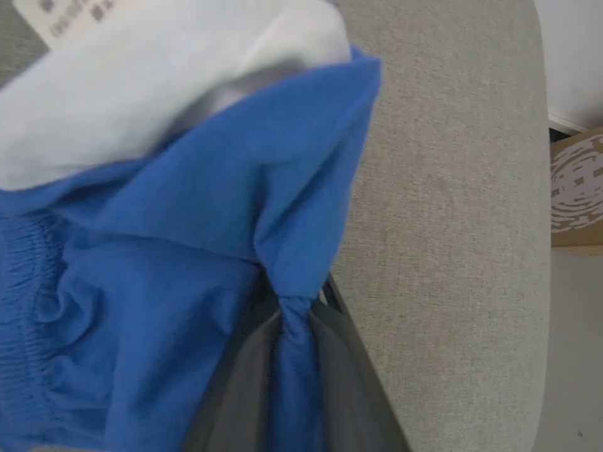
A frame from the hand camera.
Estimate the camera's range to the point at (83, 81).
Options: 0.053 meters | 0.032 meters | 0.087 meters
=> 0.087 meters
distance from camera to the garment at (145, 263)?
Options: 0.026 meters | 0.093 meters | 0.061 meters | 0.040 meters
=> 0.093 meters
Guess how far the point at (391, 381) is from the lens.
Options: 0.187 meters | 0.116 meters | 0.072 meters | 0.045 meters
=> 0.187 meters
depth of the point at (520, 85) relative to the point at (382, 348), how much more
Options: 0.129 meters | 0.040 meters | 0.022 meters | 0.072 meters
=> 0.072 meters
